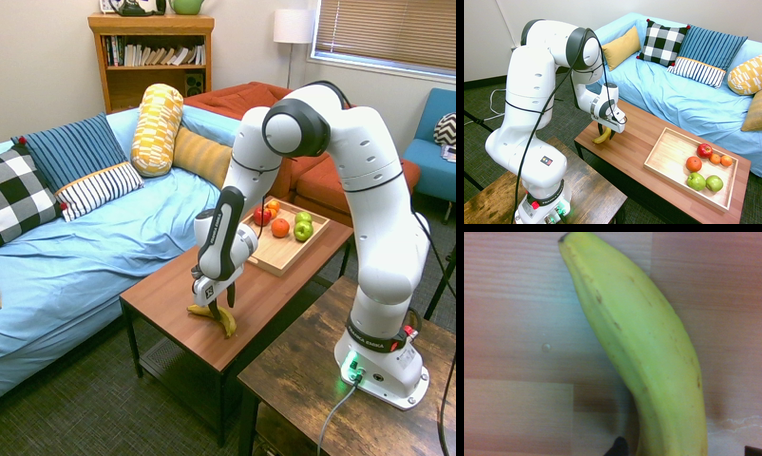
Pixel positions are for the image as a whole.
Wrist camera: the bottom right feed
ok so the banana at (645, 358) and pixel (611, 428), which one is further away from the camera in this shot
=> pixel (611, 428)
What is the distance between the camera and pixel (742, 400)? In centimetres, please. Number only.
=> 15.3
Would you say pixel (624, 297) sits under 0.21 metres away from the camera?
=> yep
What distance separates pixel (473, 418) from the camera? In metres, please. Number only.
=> 0.158
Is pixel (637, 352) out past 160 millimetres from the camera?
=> nope
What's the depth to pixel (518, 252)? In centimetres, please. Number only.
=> 14.2
